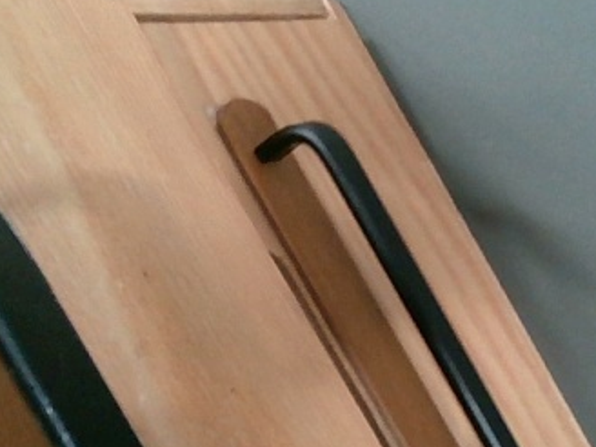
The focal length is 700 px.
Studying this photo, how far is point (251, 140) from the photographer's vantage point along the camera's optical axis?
10.27 inches

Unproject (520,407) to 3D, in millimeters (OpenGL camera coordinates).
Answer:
(106, -88, -318)

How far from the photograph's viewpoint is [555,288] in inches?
13.77

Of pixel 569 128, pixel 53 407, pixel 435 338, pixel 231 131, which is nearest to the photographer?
pixel 53 407

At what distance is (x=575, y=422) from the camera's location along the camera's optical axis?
35.2 centimetres

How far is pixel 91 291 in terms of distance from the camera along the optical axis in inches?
7.18

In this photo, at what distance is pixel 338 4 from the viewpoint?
37.5cm

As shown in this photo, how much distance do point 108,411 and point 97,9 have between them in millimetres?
144

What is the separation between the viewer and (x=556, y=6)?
318 millimetres

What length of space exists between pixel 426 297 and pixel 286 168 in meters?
0.073

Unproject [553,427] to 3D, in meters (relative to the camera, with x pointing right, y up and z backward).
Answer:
(0.127, -0.102, -0.331)

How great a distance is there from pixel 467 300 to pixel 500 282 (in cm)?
4.7

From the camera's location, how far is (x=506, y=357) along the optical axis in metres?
0.330

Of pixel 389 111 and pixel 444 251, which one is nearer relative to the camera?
pixel 444 251

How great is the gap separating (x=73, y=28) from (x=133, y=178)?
50 millimetres

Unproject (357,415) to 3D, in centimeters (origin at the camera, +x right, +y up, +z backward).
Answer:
(1.9, -6.3, -22.6)

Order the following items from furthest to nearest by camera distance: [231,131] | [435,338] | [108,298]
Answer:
[231,131]
[435,338]
[108,298]

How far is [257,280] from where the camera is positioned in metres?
0.223

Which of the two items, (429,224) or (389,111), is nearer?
(429,224)

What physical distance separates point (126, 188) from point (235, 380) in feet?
0.205

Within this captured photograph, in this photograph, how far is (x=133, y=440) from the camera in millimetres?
131

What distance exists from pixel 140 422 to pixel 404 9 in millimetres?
262

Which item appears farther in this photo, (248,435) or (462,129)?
(462,129)
